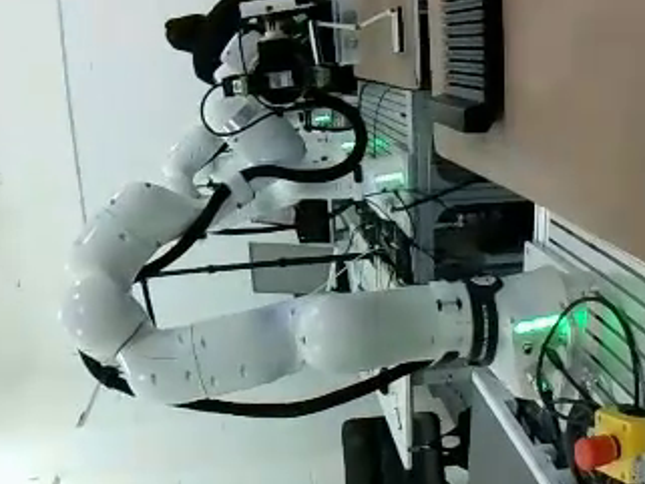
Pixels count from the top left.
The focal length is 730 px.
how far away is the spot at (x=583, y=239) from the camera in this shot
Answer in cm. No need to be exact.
95 cm
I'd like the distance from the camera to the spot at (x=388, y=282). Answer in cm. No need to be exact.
244 cm
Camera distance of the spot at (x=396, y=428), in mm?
2498 mm
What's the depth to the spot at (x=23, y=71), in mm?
4839 mm
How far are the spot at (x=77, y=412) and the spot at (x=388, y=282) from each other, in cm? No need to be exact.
327 cm
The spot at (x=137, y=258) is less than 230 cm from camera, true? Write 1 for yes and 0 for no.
1
